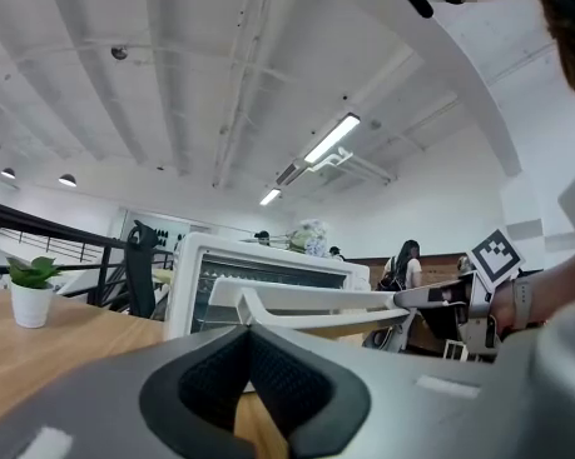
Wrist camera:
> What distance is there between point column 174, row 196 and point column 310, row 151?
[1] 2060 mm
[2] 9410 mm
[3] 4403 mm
3
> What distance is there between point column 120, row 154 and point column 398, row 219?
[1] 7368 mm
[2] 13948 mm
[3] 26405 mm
1
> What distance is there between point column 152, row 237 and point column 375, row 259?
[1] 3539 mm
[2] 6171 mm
1
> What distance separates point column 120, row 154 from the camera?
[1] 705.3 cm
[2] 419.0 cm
2
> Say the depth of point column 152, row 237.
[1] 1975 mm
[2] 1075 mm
2
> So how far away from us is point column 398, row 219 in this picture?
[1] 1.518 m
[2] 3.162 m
2
